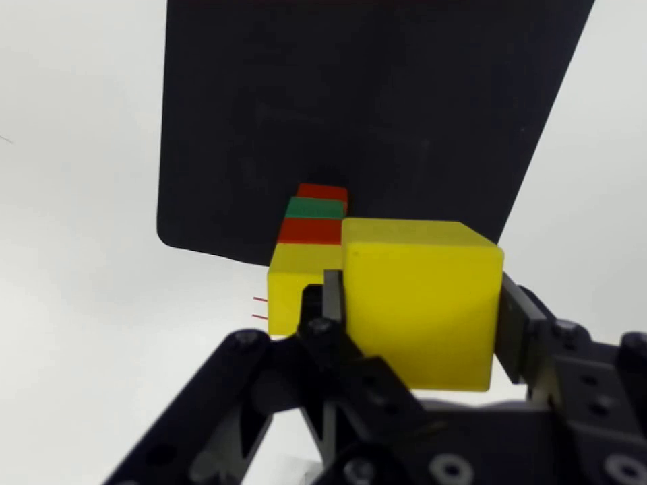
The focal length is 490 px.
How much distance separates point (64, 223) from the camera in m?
0.54

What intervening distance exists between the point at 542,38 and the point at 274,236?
1.038 feet

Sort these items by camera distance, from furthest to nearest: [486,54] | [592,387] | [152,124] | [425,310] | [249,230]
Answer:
[249,230] → [152,124] → [486,54] → [425,310] → [592,387]

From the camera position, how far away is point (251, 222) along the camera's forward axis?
52.2 centimetres

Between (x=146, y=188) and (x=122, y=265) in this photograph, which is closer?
(x=146, y=188)

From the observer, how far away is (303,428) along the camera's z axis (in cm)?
63.5

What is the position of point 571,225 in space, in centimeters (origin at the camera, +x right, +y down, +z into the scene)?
(25.9, -1.7, 51.0)

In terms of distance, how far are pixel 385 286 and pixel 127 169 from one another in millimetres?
425

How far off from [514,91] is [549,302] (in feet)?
0.78

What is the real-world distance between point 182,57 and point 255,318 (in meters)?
0.29

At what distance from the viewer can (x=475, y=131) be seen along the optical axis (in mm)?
474

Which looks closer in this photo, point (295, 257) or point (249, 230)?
point (295, 257)

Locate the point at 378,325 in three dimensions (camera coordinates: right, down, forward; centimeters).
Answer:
(1.8, 2.7, 16.1)

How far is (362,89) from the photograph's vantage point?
0.46m

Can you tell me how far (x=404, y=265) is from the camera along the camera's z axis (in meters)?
0.15

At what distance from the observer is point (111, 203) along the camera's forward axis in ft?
1.72

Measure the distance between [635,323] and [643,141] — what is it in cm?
21.2

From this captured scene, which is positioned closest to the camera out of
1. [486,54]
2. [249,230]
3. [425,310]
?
[425,310]

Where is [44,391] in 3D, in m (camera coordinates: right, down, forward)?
(-0.357, 0.191, 0.636)

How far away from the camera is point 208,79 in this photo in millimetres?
465

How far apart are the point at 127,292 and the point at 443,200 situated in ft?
1.20

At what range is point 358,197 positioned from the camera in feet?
1.66

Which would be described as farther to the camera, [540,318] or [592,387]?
[540,318]
